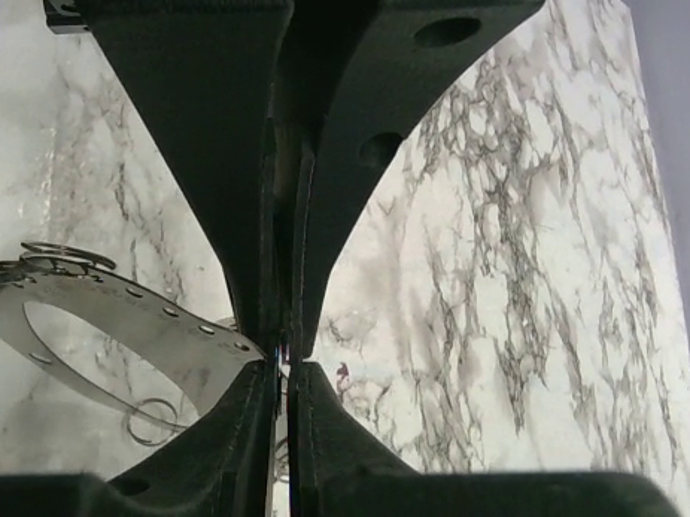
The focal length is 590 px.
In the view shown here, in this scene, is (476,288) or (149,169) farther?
(476,288)

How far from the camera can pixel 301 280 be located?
130mm

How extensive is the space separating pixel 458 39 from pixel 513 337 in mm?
415

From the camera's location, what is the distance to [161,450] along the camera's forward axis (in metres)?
0.083

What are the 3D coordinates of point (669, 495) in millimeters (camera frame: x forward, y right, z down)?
(558, 311, 227)

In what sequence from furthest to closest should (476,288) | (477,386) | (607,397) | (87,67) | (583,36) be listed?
(583,36)
(607,397)
(476,288)
(477,386)
(87,67)

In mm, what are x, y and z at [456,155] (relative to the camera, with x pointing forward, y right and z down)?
(476, 88, -81)

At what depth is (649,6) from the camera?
79.7cm

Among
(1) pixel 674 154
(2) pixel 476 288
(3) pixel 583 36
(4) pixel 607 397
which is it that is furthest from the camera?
(1) pixel 674 154

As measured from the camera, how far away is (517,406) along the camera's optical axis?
44.4 centimetres

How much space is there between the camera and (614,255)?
1.985 feet

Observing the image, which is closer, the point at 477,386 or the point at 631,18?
the point at 477,386

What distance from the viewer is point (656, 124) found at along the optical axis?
75.9 centimetres

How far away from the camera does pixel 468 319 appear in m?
0.434

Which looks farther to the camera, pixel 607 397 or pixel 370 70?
pixel 607 397

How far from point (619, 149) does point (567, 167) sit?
0.424ft

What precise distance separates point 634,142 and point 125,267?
2.058 feet

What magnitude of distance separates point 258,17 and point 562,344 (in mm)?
493

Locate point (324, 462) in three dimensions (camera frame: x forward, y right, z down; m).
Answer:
(0.079, -0.003, 0.028)

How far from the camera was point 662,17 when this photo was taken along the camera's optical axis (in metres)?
0.780

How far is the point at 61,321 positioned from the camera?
25.5cm

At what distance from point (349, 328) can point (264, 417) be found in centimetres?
25.6

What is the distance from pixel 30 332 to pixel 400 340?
224 millimetres
